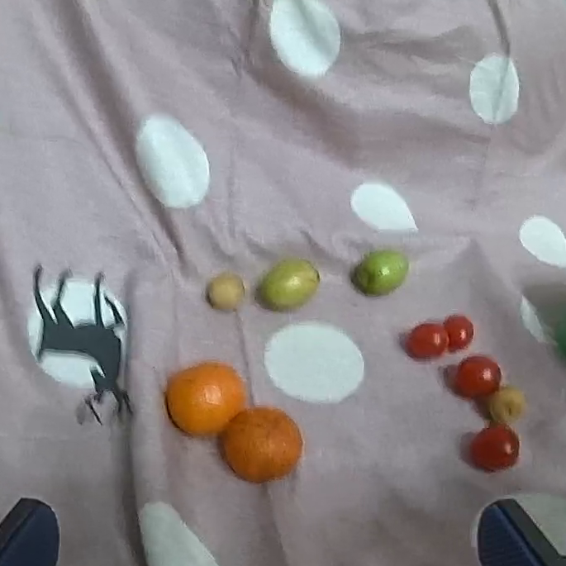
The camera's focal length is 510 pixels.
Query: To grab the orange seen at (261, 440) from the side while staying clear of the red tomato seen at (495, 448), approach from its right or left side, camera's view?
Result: left
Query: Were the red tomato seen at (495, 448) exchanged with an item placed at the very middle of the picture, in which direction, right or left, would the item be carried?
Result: right
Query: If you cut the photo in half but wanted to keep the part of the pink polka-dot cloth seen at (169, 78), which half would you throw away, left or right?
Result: right
